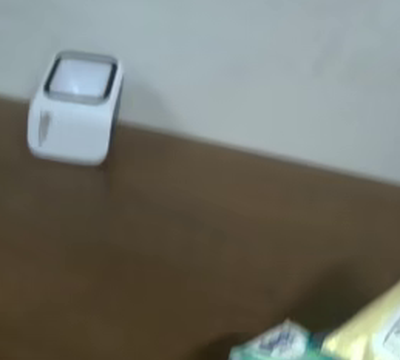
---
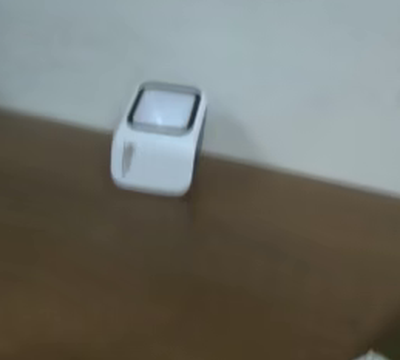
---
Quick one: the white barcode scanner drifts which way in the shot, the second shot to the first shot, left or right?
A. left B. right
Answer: A
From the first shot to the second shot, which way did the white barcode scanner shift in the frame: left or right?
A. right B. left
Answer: A
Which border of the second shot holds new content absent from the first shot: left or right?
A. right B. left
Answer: B
